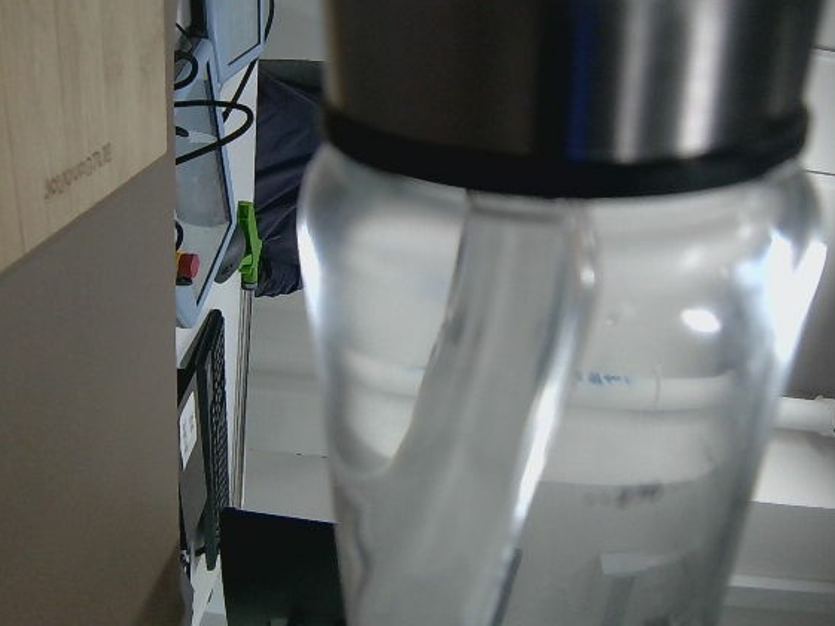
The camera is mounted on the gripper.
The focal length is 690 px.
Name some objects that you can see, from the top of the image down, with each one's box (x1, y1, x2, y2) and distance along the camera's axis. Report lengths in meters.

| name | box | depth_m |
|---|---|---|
| red emergency stop button | [177, 253, 199, 280] | 0.764 |
| black monitor | [220, 509, 345, 626] | 0.752 |

